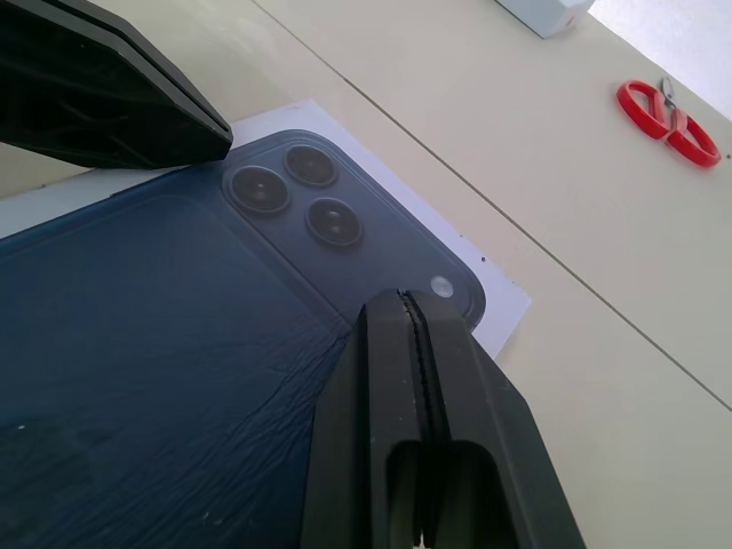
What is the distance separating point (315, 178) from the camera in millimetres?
135

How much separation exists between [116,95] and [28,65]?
0.64 inches

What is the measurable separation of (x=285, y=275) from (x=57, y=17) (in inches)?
2.70

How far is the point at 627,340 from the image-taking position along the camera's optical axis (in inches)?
7.89

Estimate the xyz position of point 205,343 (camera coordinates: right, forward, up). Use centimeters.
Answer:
(-3.1, 9.0, -1.4)

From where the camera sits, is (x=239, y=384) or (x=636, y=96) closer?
(x=239, y=384)

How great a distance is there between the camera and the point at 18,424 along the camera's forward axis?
7.5 centimetres

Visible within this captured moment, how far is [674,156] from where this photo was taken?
0.355 metres

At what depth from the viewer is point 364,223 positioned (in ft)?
0.430

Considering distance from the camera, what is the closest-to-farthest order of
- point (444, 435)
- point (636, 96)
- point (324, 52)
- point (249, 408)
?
point (444, 435)
point (249, 408)
point (324, 52)
point (636, 96)

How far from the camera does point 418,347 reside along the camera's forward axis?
7.1 cm

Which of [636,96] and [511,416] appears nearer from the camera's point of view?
[511,416]

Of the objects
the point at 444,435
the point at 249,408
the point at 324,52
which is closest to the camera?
the point at 444,435

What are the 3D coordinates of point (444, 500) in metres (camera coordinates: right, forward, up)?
(0.011, 0.060, -0.030)

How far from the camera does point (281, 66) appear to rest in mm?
225

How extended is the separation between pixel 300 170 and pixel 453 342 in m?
0.082

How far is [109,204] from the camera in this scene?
0.104m

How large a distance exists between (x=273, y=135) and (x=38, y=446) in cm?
10.3

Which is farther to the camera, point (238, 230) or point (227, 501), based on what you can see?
point (238, 230)

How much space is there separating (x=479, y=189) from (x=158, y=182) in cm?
15.8

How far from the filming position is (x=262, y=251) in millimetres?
112

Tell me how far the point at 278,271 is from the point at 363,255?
25 millimetres

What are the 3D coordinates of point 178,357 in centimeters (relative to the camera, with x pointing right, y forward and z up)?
(-3.5, 8.7, -1.6)
